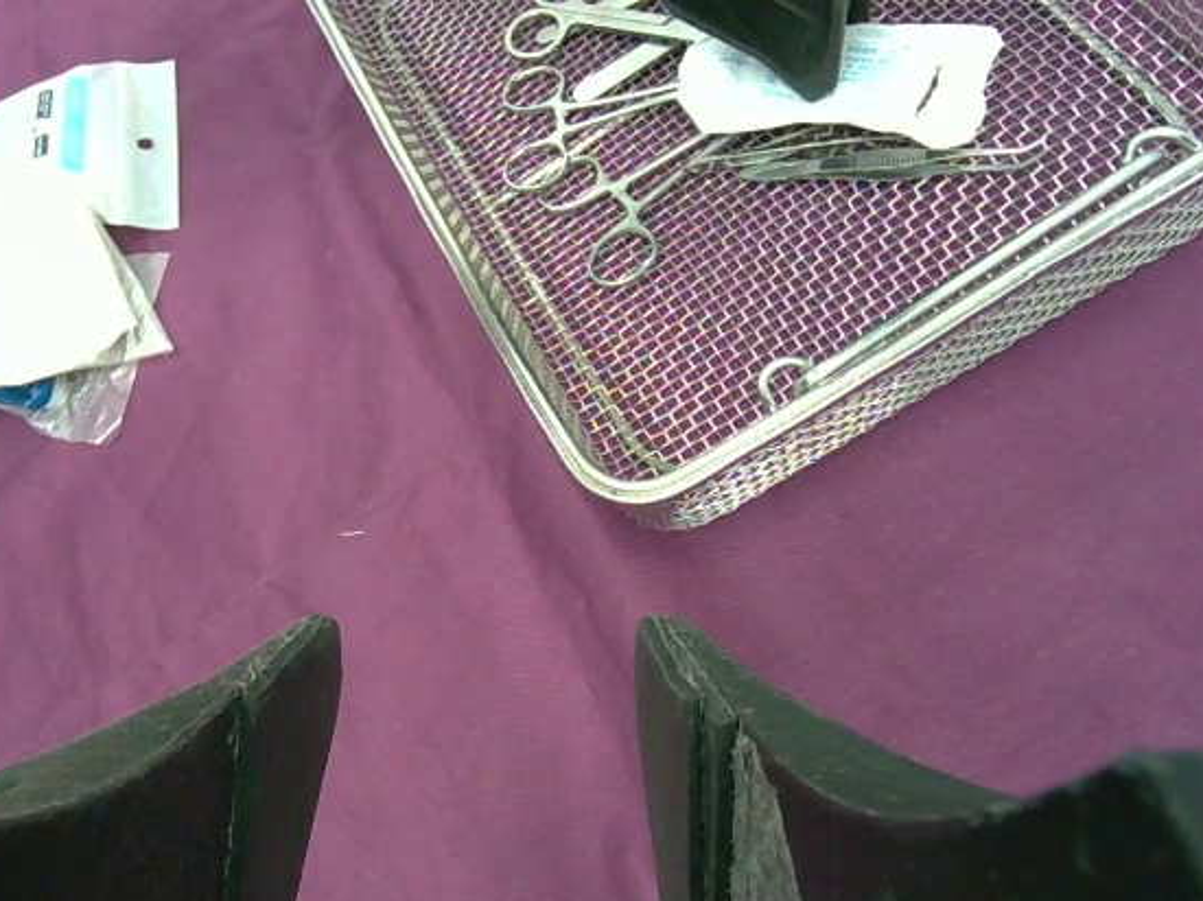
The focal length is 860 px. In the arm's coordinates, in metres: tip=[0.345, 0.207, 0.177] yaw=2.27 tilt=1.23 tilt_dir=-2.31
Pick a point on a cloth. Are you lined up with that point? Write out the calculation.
Cloth: at (994, 584)
Going straight down, the gripper lands at: (655, 722)
Gap right in the image ≈ 0.110 m
Gap up in the image ≈ 0.037 m
Image right, in the arm's axes = (cos(yaw), sin(yaw)) = (cos(2.27), sin(2.27)) = (-0.644, 0.765)
Image up, in the arm's axes = (-sin(yaw), cos(yaw)) = (-0.765, -0.644)
Move = gap right × image right + gap up × image up = 0.110 × (-0.644, 0.765) + 0.037 × (-0.765, -0.644) = (-0.099, 0.060) m
Target = tip + move = (0.345, 0.207) + (-0.099, 0.060) = (0.246, 0.267) m
Distance to move = √((-0.099)² + 0.060²) = 0.116 m
Lined up (within 0.02 m)? 0.116 ≥ 0.02, so no
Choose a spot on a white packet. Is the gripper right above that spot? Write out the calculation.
White packet: at (99, 125)
Going straight down, the gripper lands at: (655, 722)
Gap right in the image ≈ -0.259 m
Gap up in the image ≈ 0.303 m
Image right, in the arm's axes = (cos(yaw), sin(yaw)) = (cos(2.27), sin(2.27)) = (-0.644, 0.765)
Image up, in the arm's axes = (-sin(yaw), cos(yaw)) = (-0.765, -0.644)
Move = gap right × image right + gap up × image up = -0.259 × (-0.644, 0.765) + 0.303 × (-0.765, -0.644) = (-0.065, -0.393) m
Target = tip + move = (0.345, 0.207) + (-0.065, -0.393) = (0.280, -0.186) m
Distance to move = √((-0.065)² + (-0.393)²) = 0.398 m
Lined up (within 0.02 m)? 0.398 ≥ 0.02, so no
